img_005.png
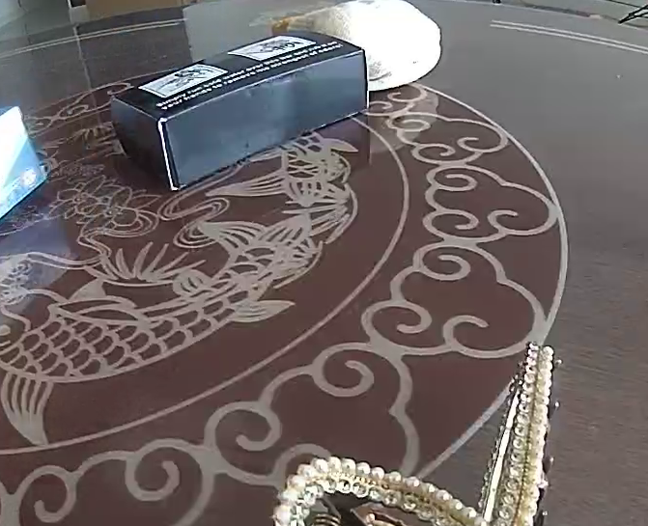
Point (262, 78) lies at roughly ten inches from the camera.
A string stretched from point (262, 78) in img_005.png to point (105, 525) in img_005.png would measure seven inches.
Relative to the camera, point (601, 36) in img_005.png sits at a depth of sixteen inches.
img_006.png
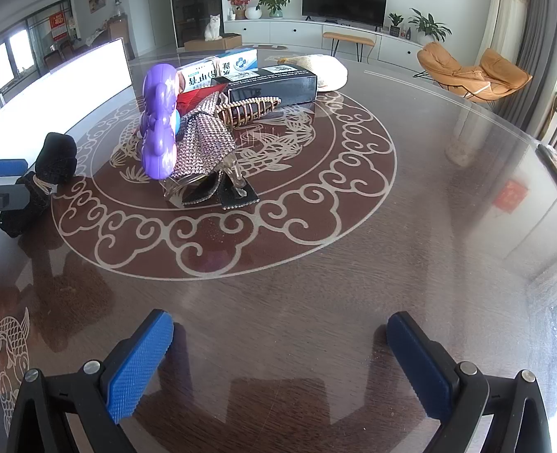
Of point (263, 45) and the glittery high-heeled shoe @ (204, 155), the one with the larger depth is point (263, 45).
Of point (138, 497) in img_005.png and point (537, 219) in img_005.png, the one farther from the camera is point (537, 219) in img_005.png.
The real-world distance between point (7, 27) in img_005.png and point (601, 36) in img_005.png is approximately one hundred seventy-four inches.
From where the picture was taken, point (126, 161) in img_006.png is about eight inches away.
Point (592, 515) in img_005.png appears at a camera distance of four inches.
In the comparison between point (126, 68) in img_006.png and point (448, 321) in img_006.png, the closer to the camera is point (448, 321) in img_006.png.
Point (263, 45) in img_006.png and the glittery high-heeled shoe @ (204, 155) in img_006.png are one hundred sixteen inches apart.
